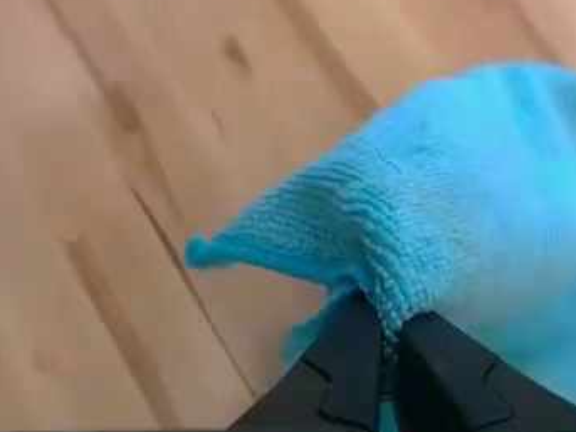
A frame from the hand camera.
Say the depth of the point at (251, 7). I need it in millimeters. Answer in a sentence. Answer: I'd say 307 mm.
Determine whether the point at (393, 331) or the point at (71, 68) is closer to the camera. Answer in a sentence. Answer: The point at (393, 331) is the nearer one.
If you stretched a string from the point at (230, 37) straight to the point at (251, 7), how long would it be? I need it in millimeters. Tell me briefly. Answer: Roughly 21 mm in a straight line.
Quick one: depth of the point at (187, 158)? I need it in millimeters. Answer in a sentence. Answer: The camera is 291 mm from the point at (187, 158).
